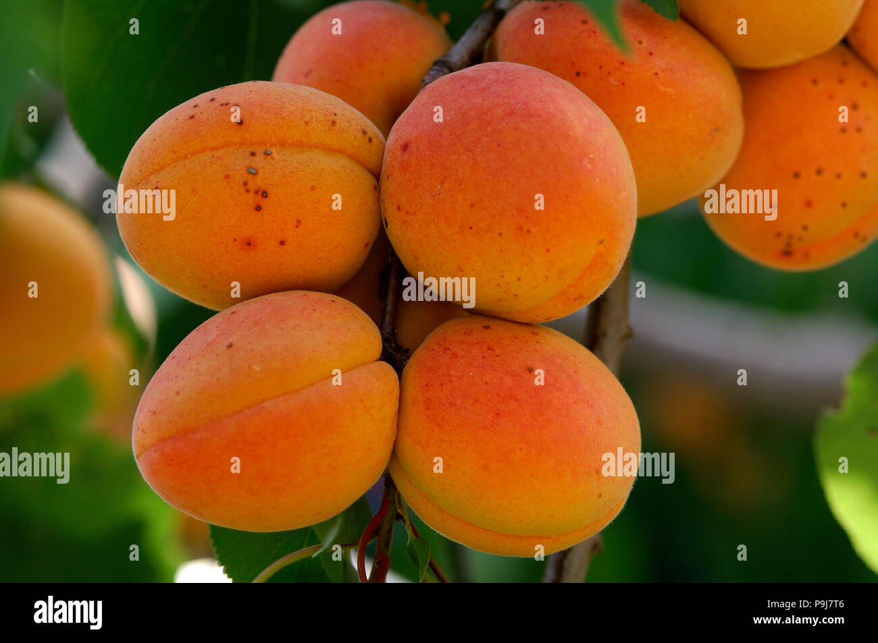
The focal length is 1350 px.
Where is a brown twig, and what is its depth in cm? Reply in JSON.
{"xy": [608, 352], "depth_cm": 28.3}
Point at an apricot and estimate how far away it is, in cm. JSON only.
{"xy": [271, 415], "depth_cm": 21.2}
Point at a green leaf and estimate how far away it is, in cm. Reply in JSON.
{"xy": [265, 552], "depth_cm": 26.8}
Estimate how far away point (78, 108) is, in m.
0.280
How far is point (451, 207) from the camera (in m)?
0.219
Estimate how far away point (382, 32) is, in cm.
26.5
